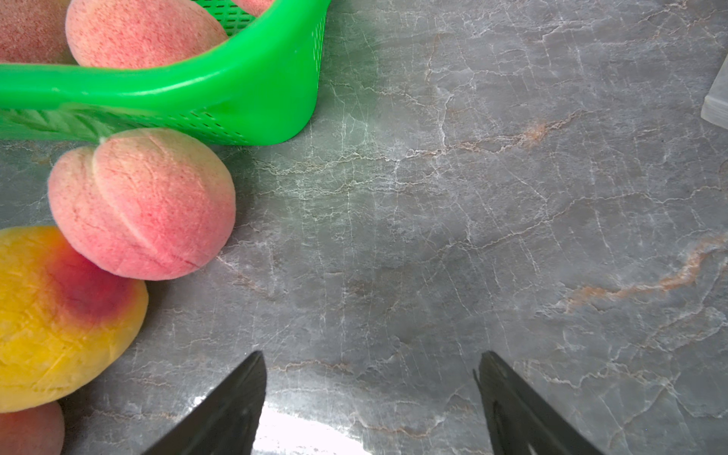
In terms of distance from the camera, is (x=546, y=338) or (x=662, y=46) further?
(x=662, y=46)

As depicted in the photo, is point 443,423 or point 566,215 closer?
point 443,423

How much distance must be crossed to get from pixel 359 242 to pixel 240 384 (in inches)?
3.88

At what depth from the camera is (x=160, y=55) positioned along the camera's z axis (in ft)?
0.421

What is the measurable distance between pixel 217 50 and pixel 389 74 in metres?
0.135

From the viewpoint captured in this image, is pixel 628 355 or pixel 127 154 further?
pixel 628 355

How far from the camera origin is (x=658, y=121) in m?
0.170

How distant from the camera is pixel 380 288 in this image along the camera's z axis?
0.518 feet

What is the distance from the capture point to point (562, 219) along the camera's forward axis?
0.160 m

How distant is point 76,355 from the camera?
0.119 metres

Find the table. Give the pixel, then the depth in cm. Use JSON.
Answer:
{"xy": [472, 197], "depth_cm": 16.7}

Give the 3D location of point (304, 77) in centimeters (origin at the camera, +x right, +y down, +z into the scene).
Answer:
(-3.5, -7.5, 14.2)

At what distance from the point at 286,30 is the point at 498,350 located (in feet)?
0.573

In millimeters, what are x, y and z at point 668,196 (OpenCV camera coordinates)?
(187, -15, 159)

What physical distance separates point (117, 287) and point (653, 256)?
300 mm

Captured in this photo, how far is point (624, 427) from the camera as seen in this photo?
0.133 m

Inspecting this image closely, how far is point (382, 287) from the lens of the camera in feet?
0.518

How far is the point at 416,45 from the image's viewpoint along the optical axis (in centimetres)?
19.6
